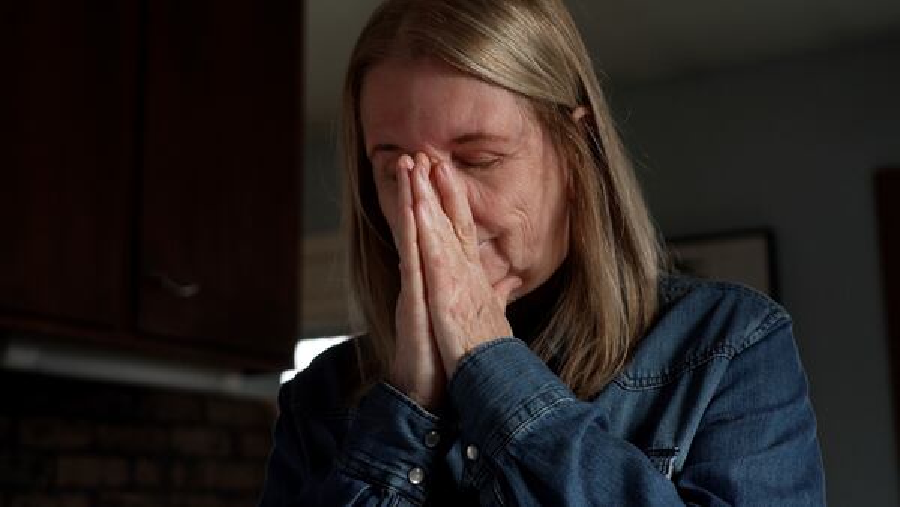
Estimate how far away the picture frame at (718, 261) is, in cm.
327.5
